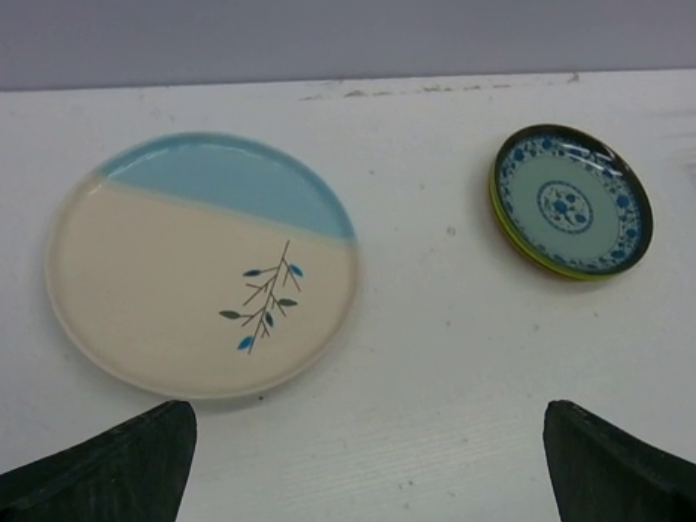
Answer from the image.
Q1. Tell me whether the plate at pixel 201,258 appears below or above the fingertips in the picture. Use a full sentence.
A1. The plate at pixel 201,258 appears above the fingertips in the picture.

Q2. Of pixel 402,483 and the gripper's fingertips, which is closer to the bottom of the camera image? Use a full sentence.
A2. Pixel 402,483 is nearer the bottom of the camera image than the gripper's fingertips.

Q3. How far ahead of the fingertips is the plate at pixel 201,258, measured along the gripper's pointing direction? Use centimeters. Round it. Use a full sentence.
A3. Counting only the direction the gripper points, the plate at pixel 201,258 is ahead of the jaw tips by 23 cm.

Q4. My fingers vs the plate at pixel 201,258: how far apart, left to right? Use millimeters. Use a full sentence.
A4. The TCP must translate sideways to align with the plate at pixel 201,258, by 130 mm to the left.

